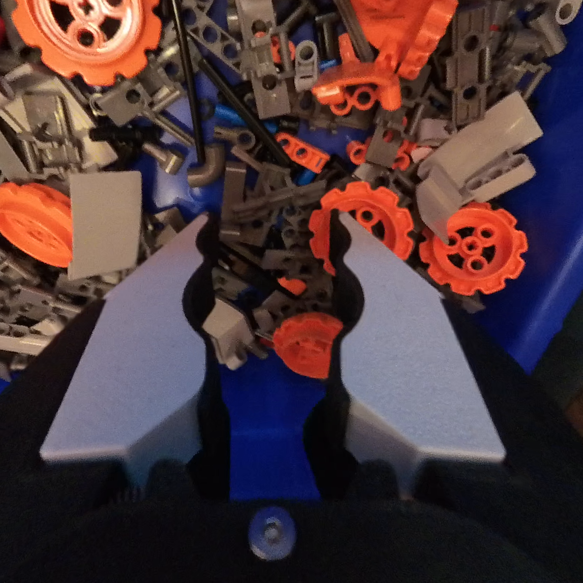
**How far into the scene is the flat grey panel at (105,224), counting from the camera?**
about 5.4 in

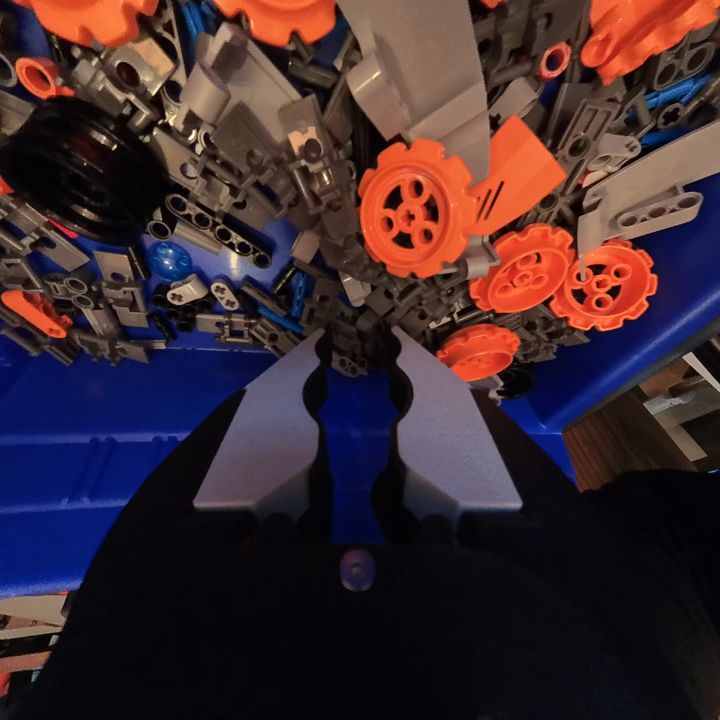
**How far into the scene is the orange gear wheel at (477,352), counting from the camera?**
about 5.2 in

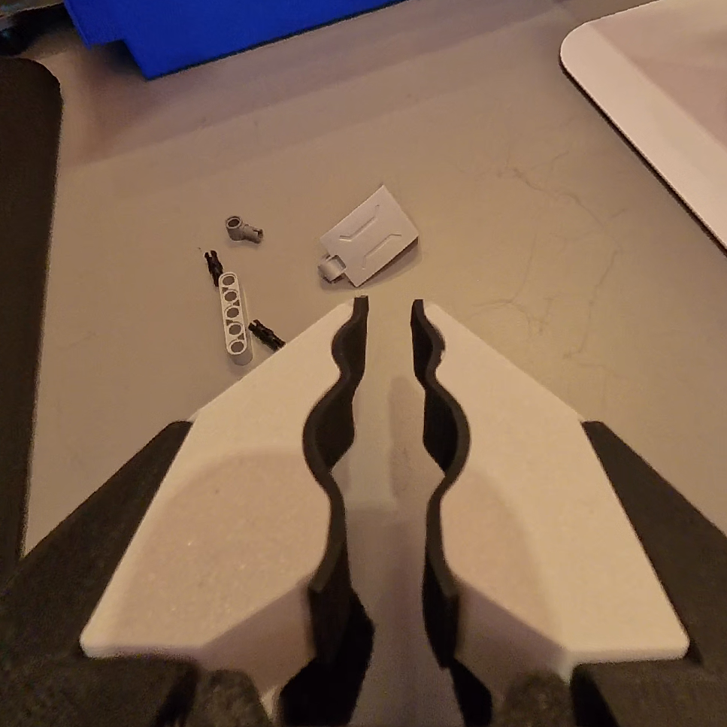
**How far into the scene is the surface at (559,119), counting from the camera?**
about 10.9 in

